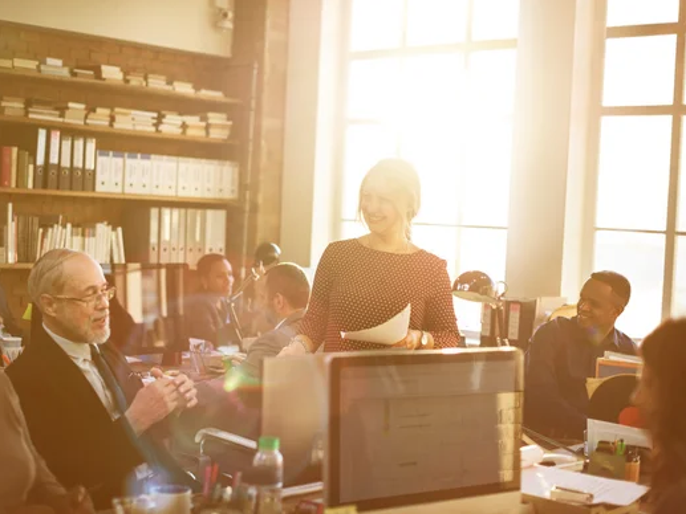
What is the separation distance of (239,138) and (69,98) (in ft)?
4.28

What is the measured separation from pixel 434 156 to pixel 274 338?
350 cm

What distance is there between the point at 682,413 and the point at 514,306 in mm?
3284

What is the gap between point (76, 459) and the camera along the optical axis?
7.79 ft

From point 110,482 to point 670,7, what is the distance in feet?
15.4

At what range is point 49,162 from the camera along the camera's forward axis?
20.2ft

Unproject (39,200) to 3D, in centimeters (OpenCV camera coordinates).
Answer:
(-209, -39, 642)

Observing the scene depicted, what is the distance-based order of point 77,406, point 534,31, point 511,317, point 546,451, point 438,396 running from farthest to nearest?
point 534,31 → point 511,317 → point 546,451 → point 77,406 → point 438,396

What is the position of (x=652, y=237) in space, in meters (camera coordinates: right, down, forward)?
(1.91, -0.12, 5.83)

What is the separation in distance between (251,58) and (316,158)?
90cm

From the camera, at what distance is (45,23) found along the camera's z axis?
6.21m

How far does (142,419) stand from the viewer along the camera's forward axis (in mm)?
2540

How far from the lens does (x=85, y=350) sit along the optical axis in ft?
8.74

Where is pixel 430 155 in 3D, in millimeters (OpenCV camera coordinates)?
(627, -727, 6728)

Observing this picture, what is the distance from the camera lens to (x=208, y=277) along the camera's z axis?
19.8 feet

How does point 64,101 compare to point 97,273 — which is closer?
point 97,273

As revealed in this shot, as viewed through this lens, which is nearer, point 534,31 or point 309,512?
point 309,512

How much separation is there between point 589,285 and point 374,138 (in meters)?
3.17

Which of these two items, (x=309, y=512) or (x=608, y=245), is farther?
(x=608, y=245)

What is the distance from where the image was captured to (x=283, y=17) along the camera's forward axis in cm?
716

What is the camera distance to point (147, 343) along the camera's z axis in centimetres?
426

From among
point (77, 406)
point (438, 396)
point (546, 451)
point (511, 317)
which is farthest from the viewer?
point (511, 317)

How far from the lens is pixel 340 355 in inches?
69.5
